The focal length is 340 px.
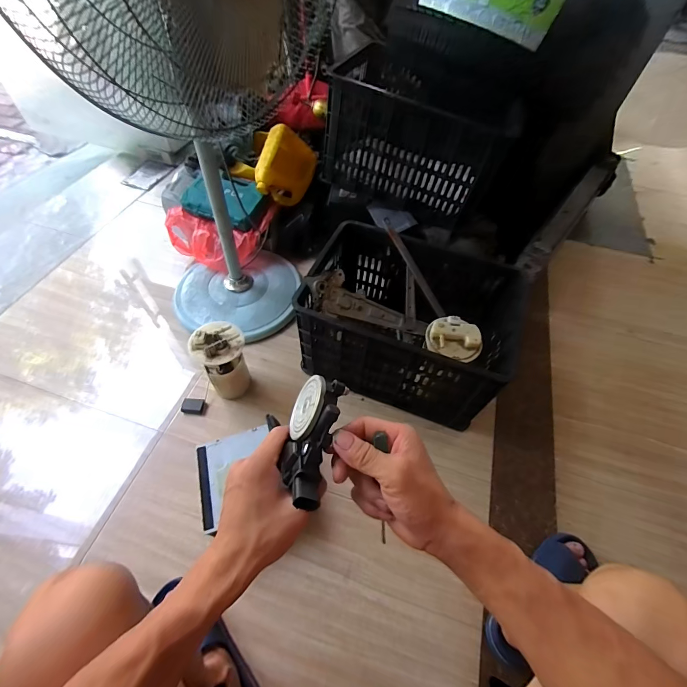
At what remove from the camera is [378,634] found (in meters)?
0.65

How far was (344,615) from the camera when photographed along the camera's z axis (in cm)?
66.5

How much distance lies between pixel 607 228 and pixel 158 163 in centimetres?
186.1

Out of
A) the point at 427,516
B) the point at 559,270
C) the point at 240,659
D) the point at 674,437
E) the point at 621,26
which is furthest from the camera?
the point at 559,270

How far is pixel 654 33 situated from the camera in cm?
99.1

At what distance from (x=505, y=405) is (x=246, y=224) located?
3.062 feet

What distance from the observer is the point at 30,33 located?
0.36 m

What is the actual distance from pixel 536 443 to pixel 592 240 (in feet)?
3.28

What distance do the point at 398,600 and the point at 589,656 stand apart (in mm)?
528

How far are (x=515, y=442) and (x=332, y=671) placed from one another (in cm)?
62.4

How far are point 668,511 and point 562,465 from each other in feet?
0.82

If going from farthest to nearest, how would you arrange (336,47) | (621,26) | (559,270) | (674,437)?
(559,270), (336,47), (674,437), (621,26)

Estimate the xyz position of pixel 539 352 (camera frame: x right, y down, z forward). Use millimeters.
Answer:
(581, 27, 1017)

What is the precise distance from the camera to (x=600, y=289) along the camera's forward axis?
131.1 centimetres

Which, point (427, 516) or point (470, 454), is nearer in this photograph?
point (427, 516)

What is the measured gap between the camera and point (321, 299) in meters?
0.79

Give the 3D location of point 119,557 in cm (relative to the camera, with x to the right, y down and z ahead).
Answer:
(-44.8, 42.9, 68.8)

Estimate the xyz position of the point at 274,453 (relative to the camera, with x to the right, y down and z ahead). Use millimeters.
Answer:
(-64, 102, 320)

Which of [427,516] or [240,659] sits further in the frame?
[240,659]

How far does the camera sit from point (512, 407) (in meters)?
0.92

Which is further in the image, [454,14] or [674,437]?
[674,437]

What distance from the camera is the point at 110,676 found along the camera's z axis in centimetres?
24.9

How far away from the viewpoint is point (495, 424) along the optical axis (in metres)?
0.90
